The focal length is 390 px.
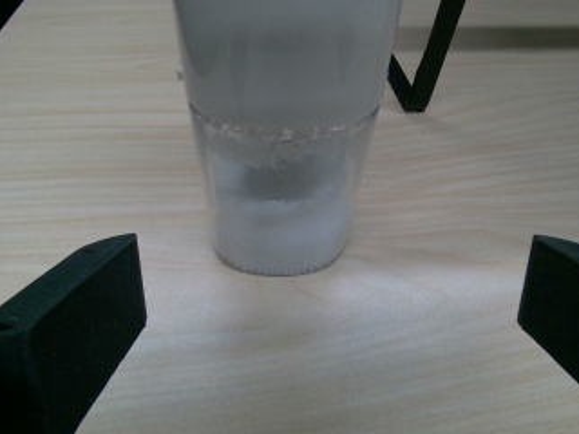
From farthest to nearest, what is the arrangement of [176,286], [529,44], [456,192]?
[529,44] > [456,192] > [176,286]

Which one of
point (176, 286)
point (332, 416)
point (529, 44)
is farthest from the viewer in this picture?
point (529, 44)

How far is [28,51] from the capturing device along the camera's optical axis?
25.4 cm

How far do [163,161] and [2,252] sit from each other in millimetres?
75

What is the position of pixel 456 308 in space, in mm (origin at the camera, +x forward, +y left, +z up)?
(143, -62, -34)

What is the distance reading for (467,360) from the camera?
13.0 centimetres

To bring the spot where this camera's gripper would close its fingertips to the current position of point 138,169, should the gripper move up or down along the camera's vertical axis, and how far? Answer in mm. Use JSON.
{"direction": "up", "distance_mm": 30}

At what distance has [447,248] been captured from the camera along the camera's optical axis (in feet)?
0.530

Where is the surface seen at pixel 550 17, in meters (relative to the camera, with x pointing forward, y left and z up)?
(0.322, -0.218, 0.167)

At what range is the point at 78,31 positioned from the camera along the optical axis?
0.276 metres

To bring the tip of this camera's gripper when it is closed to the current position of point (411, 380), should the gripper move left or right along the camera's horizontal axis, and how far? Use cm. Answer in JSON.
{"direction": "right", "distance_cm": 2.8}

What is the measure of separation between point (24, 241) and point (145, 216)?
46 mm

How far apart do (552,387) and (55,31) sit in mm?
345

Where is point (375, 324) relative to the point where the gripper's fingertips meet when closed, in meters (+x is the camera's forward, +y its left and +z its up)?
(0.025, -0.019, -0.031)

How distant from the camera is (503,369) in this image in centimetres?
12.8

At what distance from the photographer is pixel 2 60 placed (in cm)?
24.5

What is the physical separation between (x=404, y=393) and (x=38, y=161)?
0.611 ft

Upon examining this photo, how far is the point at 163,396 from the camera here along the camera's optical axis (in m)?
0.120

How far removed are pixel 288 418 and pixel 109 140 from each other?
15.7 cm

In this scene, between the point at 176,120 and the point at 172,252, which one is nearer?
the point at 172,252

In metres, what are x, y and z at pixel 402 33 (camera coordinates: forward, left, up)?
(0.295, -0.086, 0.139)

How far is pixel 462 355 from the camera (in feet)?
0.431

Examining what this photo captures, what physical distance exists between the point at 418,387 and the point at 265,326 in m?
0.054

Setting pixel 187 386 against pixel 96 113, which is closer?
pixel 187 386

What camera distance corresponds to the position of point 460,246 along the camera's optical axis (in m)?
0.162

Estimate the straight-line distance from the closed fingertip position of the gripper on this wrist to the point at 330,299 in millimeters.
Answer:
39

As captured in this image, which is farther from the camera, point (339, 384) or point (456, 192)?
point (456, 192)
